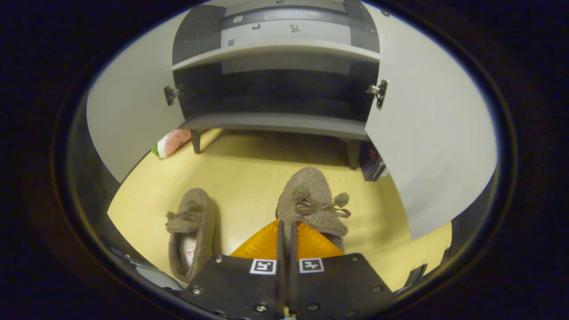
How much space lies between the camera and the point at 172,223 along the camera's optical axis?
0.485 ft

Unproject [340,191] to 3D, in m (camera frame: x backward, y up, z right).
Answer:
(-0.270, -0.065, 0.111)

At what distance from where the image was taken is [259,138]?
42.0 centimetres

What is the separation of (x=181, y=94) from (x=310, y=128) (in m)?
0.33

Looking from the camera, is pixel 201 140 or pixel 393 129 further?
pixel 201 140

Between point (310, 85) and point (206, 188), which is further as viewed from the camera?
point (310, 85)

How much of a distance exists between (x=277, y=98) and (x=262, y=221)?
37.8 cm

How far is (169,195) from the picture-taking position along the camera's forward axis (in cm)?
25.5

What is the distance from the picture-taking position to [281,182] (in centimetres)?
29.4

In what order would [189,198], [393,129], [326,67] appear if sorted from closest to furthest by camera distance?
[393,129] → [189,198] → [326,67]

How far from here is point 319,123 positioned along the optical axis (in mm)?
257

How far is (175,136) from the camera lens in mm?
349

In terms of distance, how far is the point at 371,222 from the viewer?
0.21 m

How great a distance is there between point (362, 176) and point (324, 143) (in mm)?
155

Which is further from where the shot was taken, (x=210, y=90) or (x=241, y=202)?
(x=210, y=90)

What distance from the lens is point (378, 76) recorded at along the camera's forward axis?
0.16 m

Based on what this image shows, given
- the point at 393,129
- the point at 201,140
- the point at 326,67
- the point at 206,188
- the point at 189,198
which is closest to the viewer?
the point at 393,129

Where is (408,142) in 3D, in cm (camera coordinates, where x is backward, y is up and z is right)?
(-11.9, 2.7, 14.2)

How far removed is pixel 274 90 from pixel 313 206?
0.44 meters

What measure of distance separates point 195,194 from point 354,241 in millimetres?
286

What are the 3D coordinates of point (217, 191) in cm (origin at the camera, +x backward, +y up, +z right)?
(-27.6, -6.9, -14.5)

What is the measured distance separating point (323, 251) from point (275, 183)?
21.7 cm

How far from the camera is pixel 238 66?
37.3 cm
